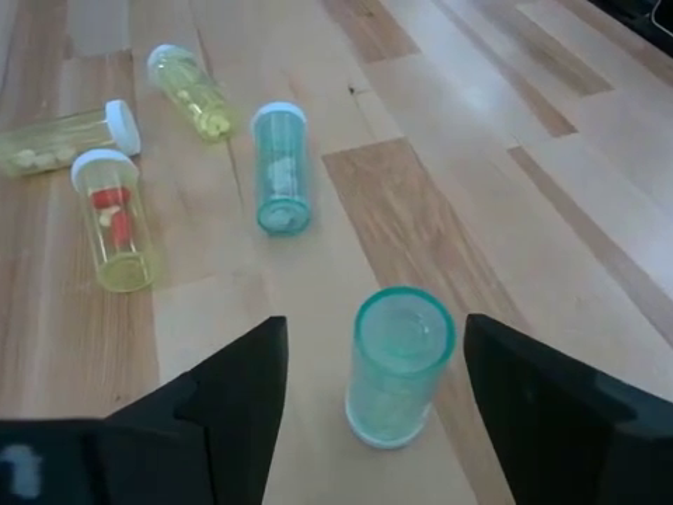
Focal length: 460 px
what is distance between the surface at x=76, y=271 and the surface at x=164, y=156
7.5 cm.
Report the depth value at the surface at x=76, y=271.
19.0 cm.
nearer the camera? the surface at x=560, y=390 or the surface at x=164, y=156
The surface at x=560, y=390.
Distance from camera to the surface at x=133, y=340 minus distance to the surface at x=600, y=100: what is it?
-8.4 cm.
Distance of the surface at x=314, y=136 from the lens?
23.9 cm.
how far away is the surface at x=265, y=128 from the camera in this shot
21.4 cm.
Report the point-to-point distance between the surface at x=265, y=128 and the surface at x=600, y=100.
18.8 cm.
